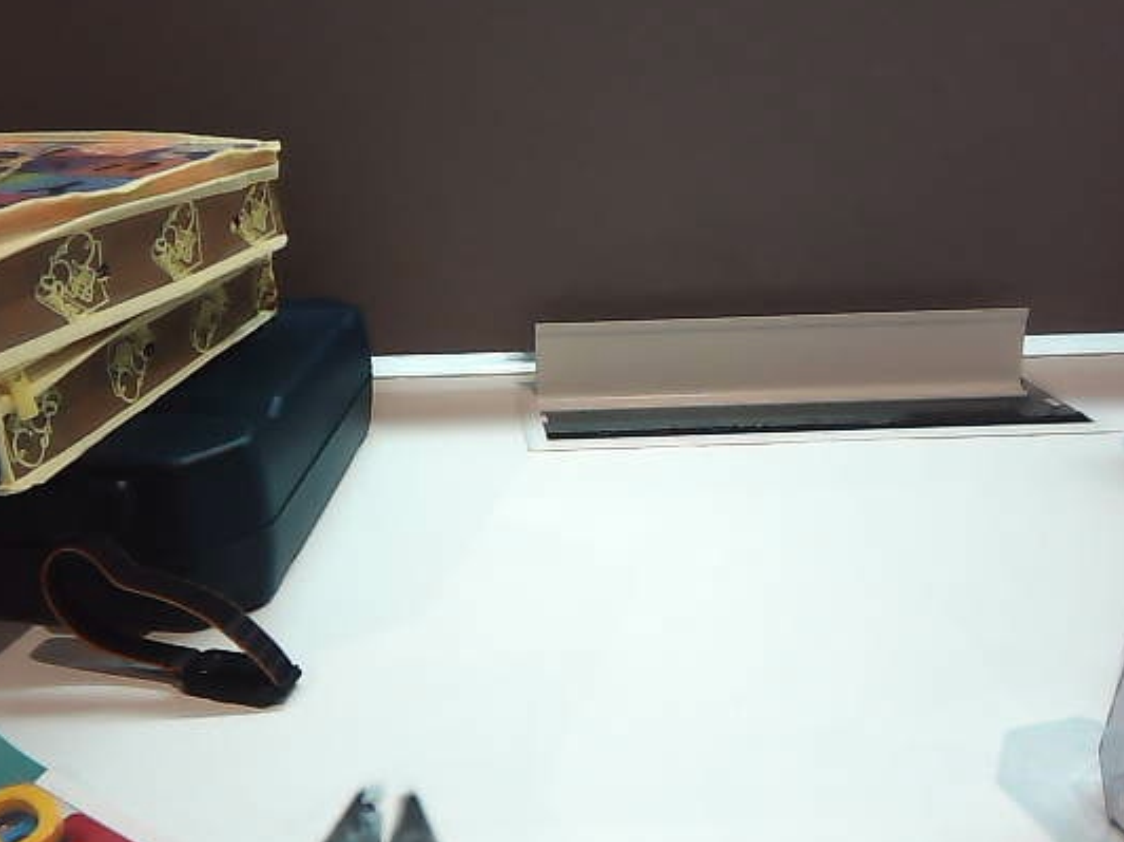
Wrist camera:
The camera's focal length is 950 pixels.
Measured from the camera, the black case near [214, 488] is 42.6 centimetres away.
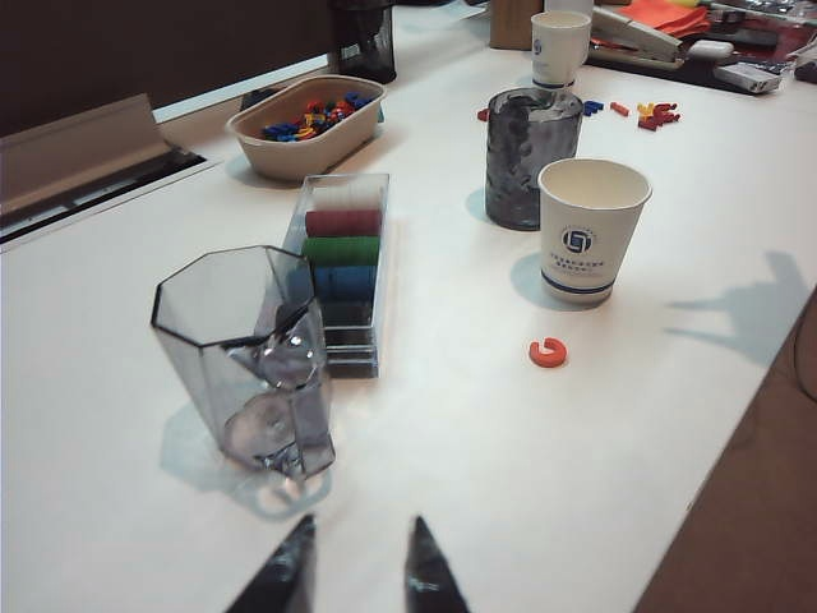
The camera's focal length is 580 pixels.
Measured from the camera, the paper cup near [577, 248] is 39.0 centimetres away.
